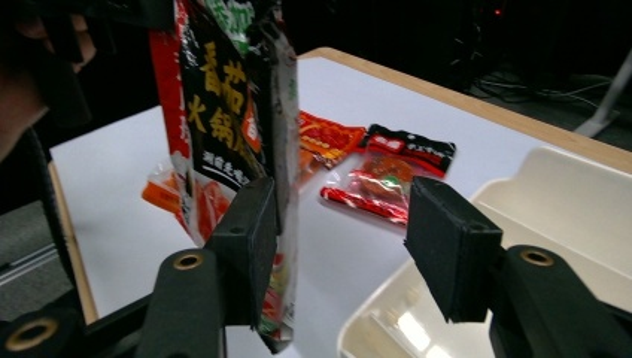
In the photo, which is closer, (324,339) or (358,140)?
(324,339)

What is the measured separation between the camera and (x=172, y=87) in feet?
0.625

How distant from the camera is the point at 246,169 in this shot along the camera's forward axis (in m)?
0.154

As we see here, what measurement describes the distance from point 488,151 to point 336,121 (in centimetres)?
20.9

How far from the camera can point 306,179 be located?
393 millimetres

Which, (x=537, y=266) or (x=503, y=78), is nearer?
(x=537, y=266)

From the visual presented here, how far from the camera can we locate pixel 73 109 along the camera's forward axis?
239mm

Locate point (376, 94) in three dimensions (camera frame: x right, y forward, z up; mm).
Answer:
(101, 535, 139)

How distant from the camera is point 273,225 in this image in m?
0.093

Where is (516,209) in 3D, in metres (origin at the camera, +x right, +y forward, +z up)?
(0.182, 0.291, -0.028)

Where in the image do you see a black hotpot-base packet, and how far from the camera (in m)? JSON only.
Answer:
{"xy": [224, 112], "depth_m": 0.155}

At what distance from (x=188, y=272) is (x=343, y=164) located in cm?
35.2

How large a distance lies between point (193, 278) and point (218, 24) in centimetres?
11.2

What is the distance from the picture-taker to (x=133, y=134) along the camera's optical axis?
51.3 cm

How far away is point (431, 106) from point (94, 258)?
477mm

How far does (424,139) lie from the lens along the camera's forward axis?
0.419 meters

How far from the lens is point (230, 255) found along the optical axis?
7.0 centimetres

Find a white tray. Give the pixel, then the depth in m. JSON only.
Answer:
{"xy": [565, 194], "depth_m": 0.260}

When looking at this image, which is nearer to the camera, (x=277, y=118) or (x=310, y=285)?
(x=277, y=118)
